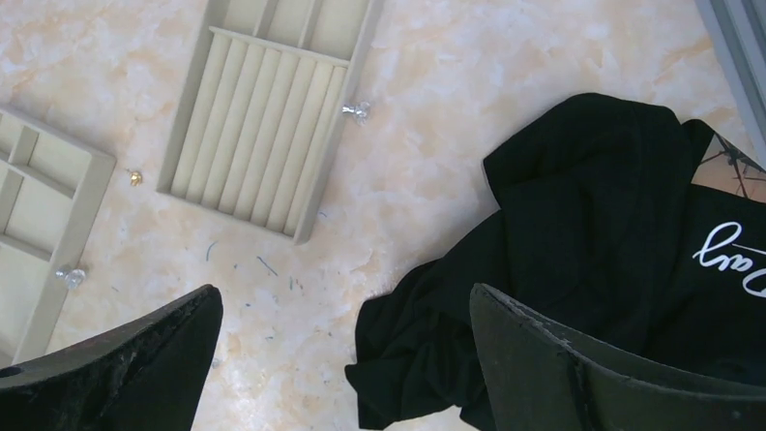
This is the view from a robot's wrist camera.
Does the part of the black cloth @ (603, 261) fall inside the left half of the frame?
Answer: No
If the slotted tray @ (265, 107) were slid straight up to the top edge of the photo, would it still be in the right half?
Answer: No
